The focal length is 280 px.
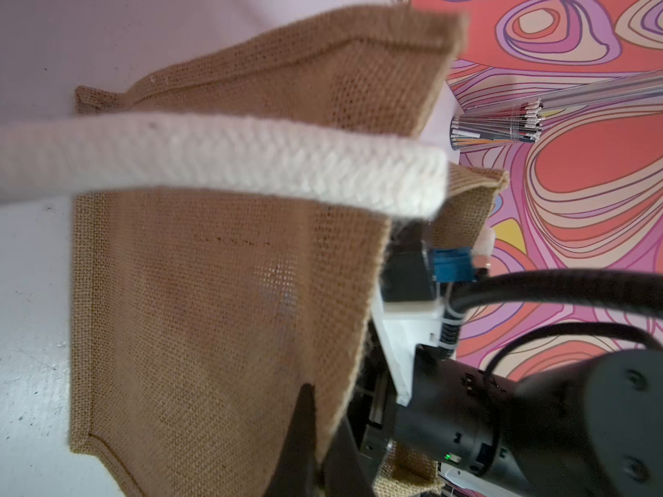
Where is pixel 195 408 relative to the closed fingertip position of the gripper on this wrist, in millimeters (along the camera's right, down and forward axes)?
(-57, 20, 29)

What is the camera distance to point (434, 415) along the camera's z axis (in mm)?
163

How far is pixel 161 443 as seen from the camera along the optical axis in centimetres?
14.1

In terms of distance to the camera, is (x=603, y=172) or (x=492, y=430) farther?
(x=603, y=172)

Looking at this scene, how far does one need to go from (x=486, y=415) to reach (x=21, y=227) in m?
0.303

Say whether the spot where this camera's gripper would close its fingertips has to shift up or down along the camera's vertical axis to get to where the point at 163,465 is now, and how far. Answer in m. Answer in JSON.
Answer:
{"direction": "down", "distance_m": 0.056}

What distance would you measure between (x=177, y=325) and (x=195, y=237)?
43 mm

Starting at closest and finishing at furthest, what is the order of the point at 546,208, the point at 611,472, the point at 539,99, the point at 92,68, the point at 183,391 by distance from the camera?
the point at 611,472
the point at 183,391
the point at 92,68
the point at 539,99
the point at 546,208

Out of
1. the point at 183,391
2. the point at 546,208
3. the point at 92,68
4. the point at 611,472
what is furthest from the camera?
the point at 546,208

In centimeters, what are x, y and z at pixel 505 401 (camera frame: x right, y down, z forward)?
(9.5, 7.8, 16.0)

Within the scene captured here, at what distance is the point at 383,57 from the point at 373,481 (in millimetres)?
190

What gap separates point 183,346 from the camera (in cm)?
13.2

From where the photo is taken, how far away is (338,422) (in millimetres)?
74

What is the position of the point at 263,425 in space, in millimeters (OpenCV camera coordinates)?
(-26, 63, 105)

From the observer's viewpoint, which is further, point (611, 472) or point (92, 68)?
point (92, 68)

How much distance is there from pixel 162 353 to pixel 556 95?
923mm

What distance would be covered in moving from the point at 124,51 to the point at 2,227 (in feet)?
0.465

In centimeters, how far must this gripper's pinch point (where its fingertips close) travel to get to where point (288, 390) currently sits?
1.0

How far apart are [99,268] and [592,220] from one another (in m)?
0.914

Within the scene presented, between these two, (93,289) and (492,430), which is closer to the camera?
(492,430)

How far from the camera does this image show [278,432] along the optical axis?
0.100 m

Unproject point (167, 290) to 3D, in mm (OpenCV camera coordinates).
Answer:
(-86, 20, 140)

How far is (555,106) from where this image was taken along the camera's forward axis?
2.288 feet

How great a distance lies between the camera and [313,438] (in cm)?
7.1

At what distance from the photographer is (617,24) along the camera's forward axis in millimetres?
531

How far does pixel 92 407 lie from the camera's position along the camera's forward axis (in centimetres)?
19.5

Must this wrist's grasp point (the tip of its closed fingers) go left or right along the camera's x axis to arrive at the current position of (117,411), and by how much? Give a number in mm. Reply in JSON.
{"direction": "left", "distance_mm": 138}
